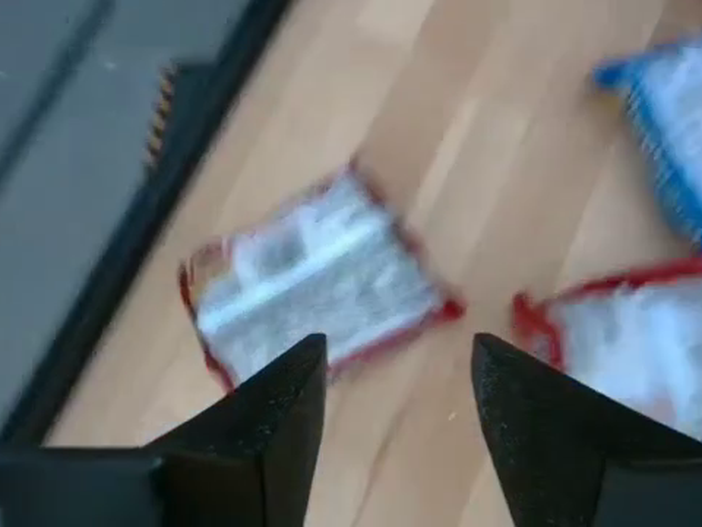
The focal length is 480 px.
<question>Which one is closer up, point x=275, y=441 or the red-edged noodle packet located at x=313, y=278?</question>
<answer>point x=275, y=441</answer>
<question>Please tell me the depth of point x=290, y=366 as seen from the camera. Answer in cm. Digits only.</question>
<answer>9</answer>
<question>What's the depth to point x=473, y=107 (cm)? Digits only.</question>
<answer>31</answer>
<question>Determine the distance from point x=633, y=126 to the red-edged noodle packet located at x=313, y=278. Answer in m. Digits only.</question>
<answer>0.22</answer>
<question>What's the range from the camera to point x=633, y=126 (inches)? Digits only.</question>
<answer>11</answer>
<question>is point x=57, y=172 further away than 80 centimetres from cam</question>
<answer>yes</answer>
